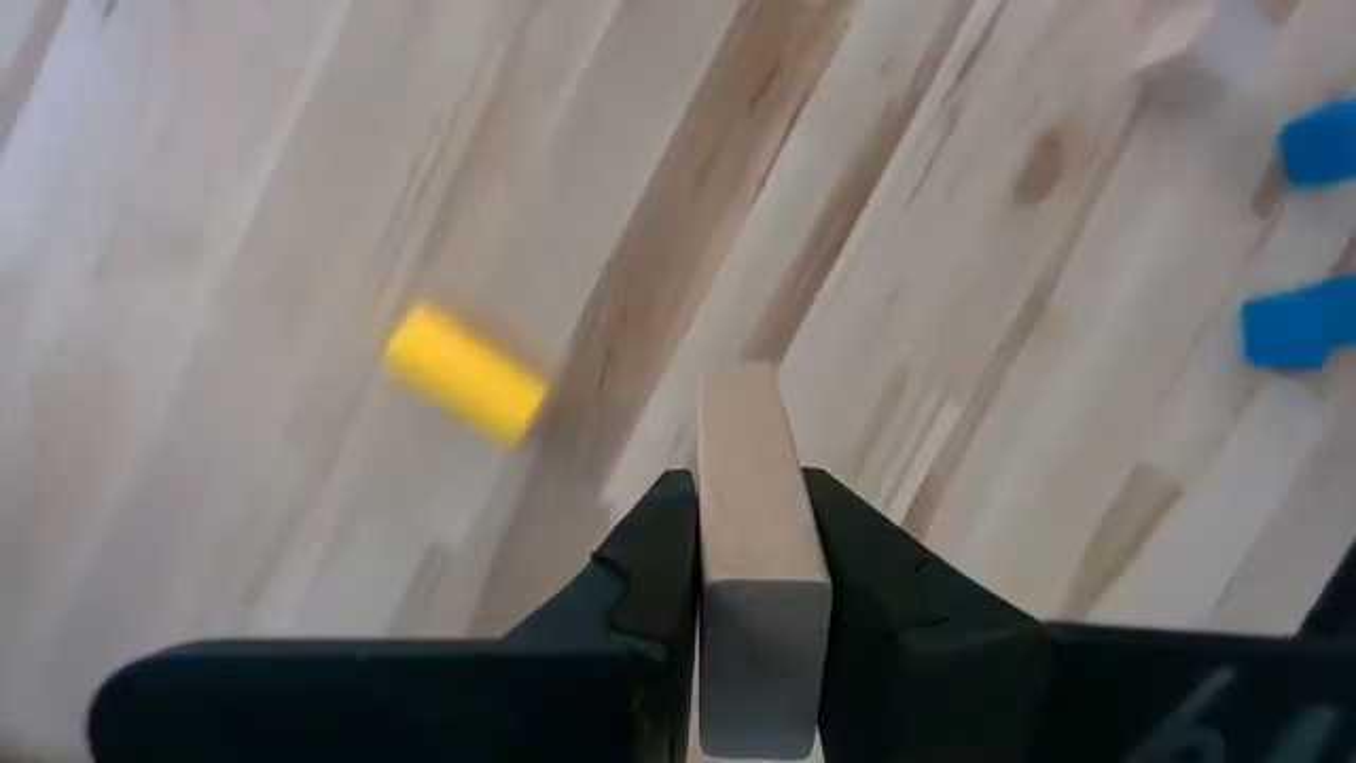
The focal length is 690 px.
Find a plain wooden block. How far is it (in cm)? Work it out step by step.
Location: (755, 539)
Edges: (703, 562), (825, 561)
Span in pixels = √((825 - 703)² + (562 - 561)²) = 122 px
Real span ≈ 1.4 cm
Depth = focal length × real span / span in pixels = 690 × 1.4 / 122 = 7.9 cm
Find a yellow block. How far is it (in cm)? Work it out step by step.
Location: (465, 371)
Edges: (395, 331), (537, 416)
Span in pixels = √((537 - 395)² + (416 - 331)²) = 165 px
Real span ≈ 6.3 cm
Depth = focal length × real span / span in pixels = 690 × 6.3 / 165 = 26.3 cm
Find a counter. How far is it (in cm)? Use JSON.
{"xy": [253, 191], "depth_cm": 27.3}
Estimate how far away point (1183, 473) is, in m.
0.339
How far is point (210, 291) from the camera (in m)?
0.276
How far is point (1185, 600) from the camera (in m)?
0.349
